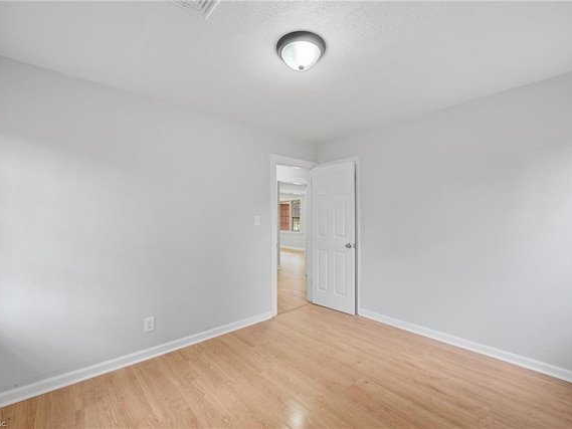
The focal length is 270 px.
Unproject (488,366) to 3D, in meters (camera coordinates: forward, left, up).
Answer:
(2.30, -1.79, -1.34)

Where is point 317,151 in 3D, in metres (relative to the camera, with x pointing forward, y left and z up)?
(4.17, -0.50, 1.00)

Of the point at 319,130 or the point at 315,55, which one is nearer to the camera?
the point at 315,55

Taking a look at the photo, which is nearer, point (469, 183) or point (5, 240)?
point (5, 240)

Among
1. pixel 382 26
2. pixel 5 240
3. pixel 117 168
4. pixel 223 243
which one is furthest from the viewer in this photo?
pixel 223 243

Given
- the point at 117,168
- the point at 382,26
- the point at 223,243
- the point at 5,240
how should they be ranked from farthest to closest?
1. the point at 223,243
2. the point at 117,168
3. the point at 5,240
4. the point at 382,26

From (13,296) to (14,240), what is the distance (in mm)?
404

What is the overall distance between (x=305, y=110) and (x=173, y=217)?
1772 millimetres

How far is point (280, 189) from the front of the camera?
9306mm

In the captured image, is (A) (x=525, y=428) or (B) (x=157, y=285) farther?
(B) (x=157, y=285)

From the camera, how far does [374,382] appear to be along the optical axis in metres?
2.10

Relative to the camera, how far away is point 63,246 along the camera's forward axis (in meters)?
2.14

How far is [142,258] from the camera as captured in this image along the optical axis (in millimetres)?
2510

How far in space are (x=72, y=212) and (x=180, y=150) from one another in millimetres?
1070

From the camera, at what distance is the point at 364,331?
10.0ft

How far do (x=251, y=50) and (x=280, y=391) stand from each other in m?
2.49

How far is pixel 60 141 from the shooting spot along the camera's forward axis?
215 cm

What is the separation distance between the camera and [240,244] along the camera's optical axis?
3229 millimetres

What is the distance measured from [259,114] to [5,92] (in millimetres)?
2011

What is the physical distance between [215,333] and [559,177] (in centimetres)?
353

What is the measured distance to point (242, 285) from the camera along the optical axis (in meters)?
3.24

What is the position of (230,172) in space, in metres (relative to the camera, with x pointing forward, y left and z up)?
(3.15, 0.65, 0.50)

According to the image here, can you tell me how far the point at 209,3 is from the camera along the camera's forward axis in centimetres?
146
